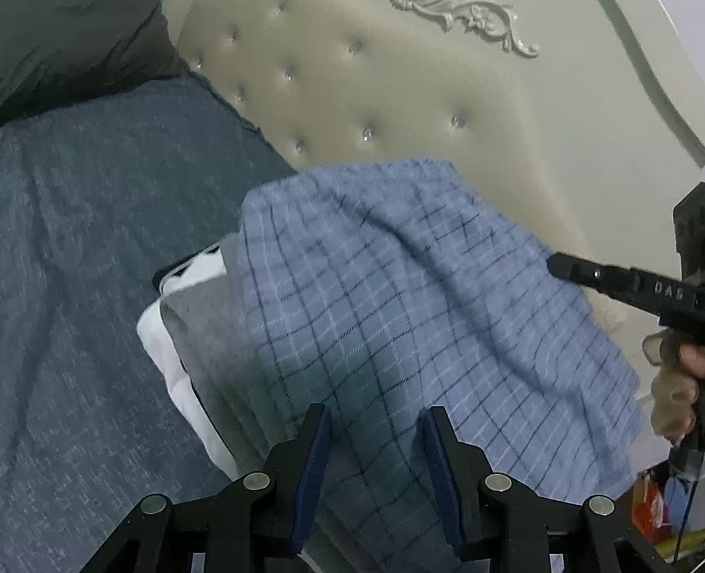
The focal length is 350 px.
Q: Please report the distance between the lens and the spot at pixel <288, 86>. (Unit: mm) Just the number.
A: 524
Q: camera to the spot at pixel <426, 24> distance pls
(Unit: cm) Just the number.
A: 37.2
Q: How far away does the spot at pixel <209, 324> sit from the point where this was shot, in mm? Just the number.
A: 181
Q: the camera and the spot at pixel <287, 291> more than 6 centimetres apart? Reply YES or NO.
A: YES
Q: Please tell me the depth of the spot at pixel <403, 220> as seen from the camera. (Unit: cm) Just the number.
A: 17.8
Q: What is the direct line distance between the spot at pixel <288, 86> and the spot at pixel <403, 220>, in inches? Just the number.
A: 19.0
